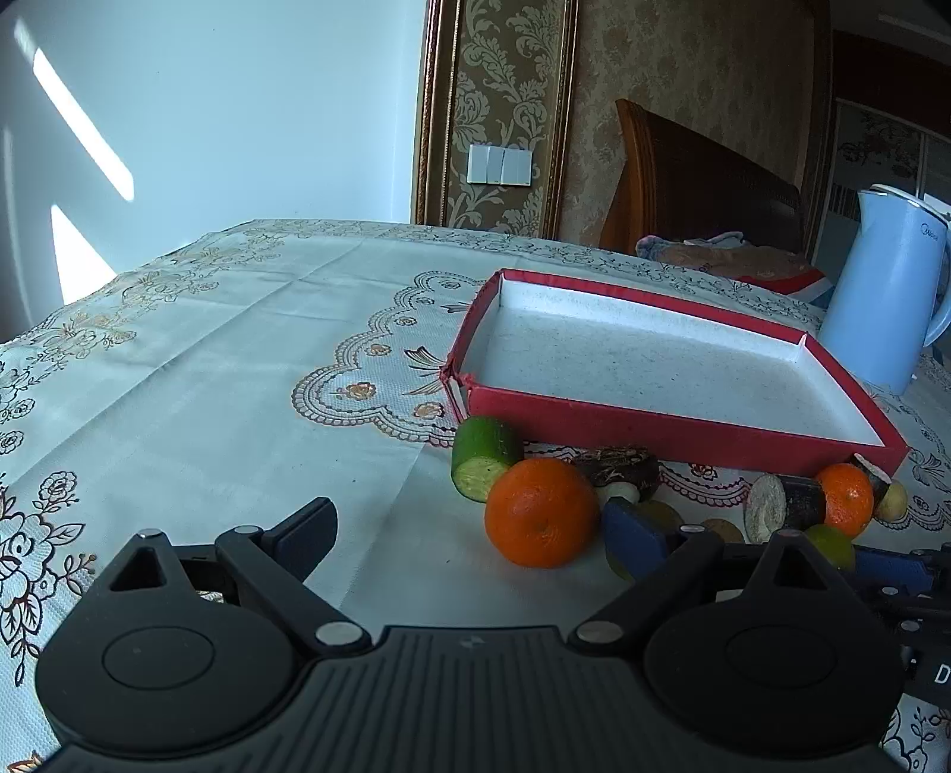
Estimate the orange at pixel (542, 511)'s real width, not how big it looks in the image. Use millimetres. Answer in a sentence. The true width of the orange at pixel (542, 511) is 42 mm.
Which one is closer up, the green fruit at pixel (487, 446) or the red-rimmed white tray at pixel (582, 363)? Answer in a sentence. In the depth comparison of the green fruit at pixel (487, 446) and the red-rimmed white tray at pixel (582, 363), the closer one is the green fruit.
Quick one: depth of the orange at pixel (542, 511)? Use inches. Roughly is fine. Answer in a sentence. The orange at pixel (542, 511) is at a depth of 6 in.
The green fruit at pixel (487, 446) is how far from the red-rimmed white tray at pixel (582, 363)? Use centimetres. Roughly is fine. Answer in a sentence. Between the red-rimmed white tray at pixel (582, 363) and the green fruit at pixel (487, 446), the distance is 16 cm.
